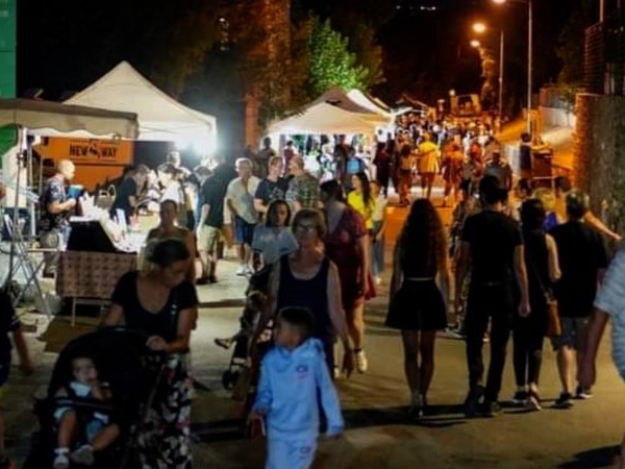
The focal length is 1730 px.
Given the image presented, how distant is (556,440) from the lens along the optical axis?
37.0ft

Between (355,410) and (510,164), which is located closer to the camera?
(355,410)

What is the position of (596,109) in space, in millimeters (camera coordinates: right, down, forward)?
(4911, -2156, 29785)

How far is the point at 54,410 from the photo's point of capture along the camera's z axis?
7983 mm

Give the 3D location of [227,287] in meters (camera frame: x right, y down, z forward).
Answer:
(-1.03, 0.64, 21.21)

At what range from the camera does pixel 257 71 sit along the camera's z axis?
50.5m

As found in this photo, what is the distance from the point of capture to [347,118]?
35.1 metres

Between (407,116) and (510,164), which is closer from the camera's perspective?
(510,164)

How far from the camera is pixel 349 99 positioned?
3830 centimetres

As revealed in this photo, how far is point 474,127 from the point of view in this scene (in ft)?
230

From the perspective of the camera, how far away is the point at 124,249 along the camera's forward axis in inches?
704

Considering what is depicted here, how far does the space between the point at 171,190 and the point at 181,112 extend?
4.30ft

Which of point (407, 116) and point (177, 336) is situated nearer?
point (177, 336)

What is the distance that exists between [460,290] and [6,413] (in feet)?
13.1

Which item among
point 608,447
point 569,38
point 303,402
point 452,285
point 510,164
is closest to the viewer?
point 303,402

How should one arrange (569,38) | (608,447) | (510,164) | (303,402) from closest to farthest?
(303,402), (608,447), (510,164), (569,38)

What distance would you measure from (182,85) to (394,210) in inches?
276

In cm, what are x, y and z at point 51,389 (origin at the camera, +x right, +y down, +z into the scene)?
(-121, 72, 811)

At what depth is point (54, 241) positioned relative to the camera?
19.7 m

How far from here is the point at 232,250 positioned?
2557 cm

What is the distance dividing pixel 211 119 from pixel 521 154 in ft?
34.8

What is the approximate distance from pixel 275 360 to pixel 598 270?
4989 mm

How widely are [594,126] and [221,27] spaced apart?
20480 mm
